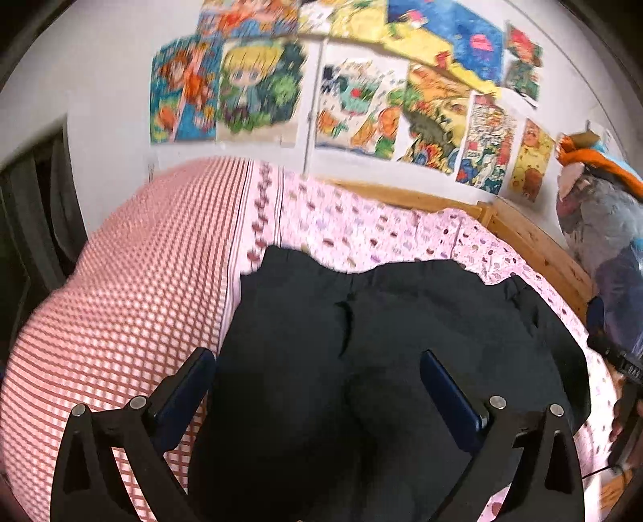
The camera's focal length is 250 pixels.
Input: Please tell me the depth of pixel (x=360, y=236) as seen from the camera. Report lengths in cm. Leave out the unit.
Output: 49.0
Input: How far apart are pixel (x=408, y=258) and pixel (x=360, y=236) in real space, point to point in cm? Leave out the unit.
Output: 10.8
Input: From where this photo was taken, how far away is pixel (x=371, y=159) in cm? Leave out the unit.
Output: 72.8
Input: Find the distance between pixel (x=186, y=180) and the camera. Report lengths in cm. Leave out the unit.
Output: 34.8
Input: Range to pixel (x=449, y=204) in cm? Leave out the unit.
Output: 77.0
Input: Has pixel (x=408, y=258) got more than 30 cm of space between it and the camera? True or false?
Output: True.
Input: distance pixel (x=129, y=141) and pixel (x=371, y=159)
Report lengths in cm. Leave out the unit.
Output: 85.3
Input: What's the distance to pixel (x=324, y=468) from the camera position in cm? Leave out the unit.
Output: 12.0
